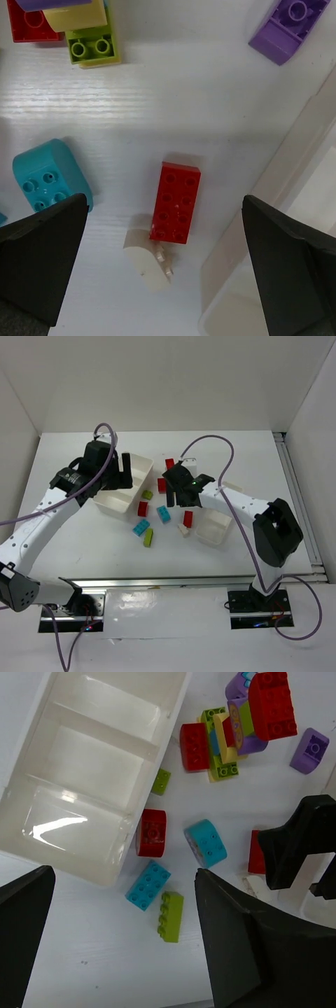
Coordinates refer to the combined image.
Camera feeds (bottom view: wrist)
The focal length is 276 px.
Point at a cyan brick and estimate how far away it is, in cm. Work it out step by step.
Location: (148, 884)
Opposite edges: (135, 904), (161, 866)
Span in pixels = sqrt((161 - 135)**2 + (904 - 866)**2) = 46 px
True span ~ 6.2 cm
Depth = focal length * true span / span in pixels = 276 * 6.2 / 46 = 37.2 cm
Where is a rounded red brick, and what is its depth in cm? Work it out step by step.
Location: (152, 831)
Opposite edges: (149, 856), (152, 809)
Span in pixels = sqrt((152 - 149)**2 + (856 - 809)**2) = 47 px
True span ~ 6.2 cm
Depth = focal length * true span / span in pixels = 276 * 6.2 / 47 = 36.4 cm
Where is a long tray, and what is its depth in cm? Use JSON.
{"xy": [13, 805], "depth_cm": 32.8}
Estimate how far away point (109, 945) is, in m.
0.39
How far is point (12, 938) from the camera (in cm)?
10.0
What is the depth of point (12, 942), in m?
0.10
